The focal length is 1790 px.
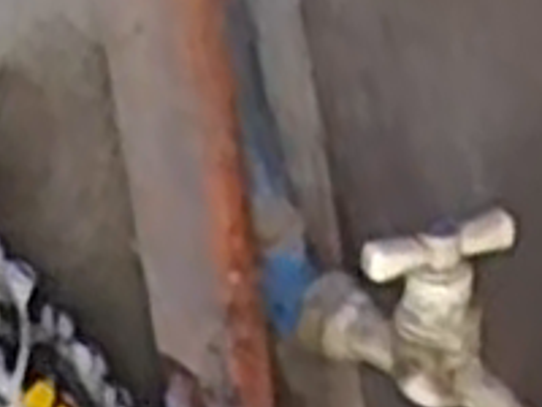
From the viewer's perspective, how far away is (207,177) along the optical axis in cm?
60.9

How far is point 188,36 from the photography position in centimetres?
58.4

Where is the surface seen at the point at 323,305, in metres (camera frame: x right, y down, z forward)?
(0.021, 0.041, 0.728)

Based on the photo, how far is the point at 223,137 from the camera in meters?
0.613

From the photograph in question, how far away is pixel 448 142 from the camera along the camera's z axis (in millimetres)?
976

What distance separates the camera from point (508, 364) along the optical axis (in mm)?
1147

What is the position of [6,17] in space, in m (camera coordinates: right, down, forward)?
(-0.089, -0.063, 0.624)

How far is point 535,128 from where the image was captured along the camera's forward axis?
41.40 inches

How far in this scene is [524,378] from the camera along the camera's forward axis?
1.155 m

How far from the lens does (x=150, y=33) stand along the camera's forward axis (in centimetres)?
58.2

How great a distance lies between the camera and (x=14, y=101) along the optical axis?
2.097 feet

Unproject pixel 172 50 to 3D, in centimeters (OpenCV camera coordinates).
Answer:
(-3.1, -4.9, 58.3)
